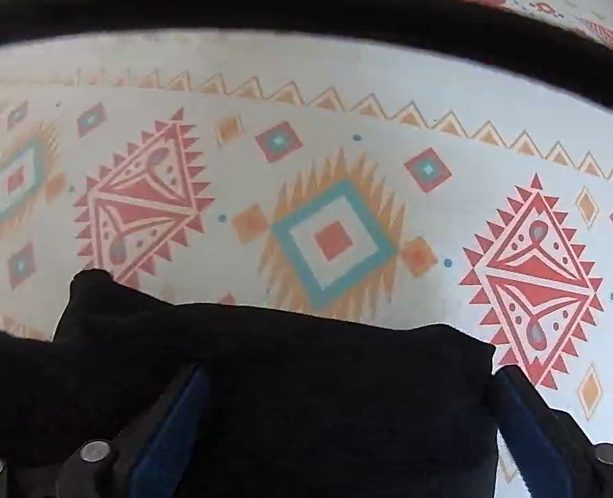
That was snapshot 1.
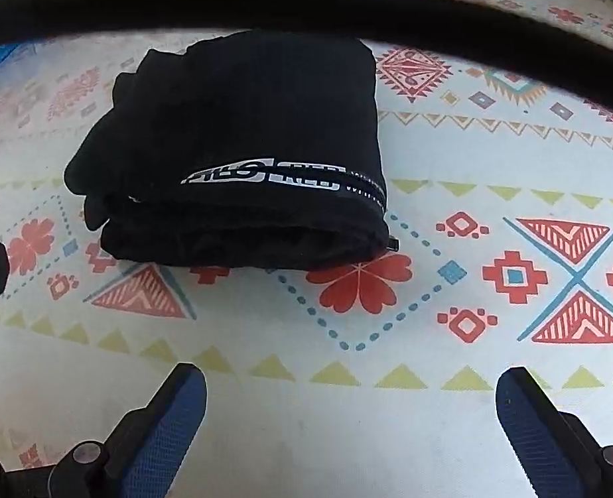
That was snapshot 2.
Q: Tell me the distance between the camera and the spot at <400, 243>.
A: 221 millimetres.
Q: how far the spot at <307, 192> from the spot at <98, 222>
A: 145 millimetres.
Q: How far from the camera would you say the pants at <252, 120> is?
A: 201 millimetres.
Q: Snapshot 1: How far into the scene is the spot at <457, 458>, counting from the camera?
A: 106 millimetres.
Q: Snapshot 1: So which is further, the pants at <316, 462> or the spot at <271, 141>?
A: The spot at <271, 141>.
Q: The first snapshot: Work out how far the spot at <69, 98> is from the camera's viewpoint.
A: 211 millimetres.
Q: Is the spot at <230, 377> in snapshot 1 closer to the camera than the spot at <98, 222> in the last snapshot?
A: Yep.
